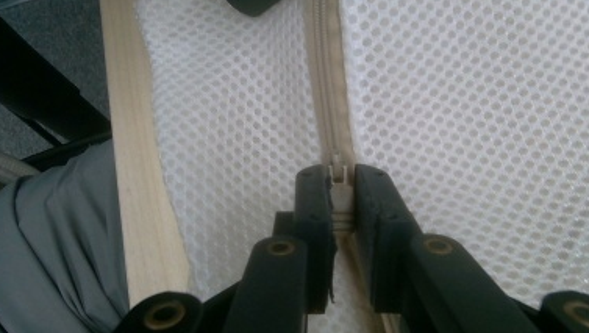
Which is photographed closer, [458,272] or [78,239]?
[458,272]

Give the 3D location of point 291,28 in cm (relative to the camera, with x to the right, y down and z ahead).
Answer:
(-0.1, -5.6, 13.8)

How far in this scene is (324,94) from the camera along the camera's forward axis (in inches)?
4.35

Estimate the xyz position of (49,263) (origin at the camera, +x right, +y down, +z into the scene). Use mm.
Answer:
(-140, 55, 198)

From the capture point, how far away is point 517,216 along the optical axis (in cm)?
11.4

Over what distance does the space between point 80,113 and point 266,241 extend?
1.175 ft

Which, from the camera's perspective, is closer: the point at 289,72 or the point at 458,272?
the point at 458,272

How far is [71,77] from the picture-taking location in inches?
37.49

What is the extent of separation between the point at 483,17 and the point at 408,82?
3.9 centimetres

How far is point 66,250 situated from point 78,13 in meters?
1.066

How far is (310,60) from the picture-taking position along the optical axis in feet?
0.381

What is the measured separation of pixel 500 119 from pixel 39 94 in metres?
0.367

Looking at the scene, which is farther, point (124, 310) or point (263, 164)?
point (124, 310)

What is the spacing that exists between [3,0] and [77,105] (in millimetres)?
1059

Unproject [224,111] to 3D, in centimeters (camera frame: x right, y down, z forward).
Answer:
(-2.8, -2.2, 13.8)

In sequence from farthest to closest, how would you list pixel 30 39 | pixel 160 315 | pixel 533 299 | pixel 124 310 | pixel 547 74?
1. pixel 30 39
2. pixel 124 310
3. pixel 547 74
4. pixel 533 299
5. pixel 160 315

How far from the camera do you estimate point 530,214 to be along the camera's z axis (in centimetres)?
11.4

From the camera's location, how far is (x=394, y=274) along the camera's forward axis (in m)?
0.072

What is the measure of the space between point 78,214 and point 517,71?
235mm

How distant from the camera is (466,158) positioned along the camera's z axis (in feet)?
0.399

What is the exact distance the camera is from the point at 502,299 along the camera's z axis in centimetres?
5.1

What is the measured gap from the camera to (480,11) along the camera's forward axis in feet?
0.423

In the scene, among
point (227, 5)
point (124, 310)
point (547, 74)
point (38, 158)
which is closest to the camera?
point (547, 74)
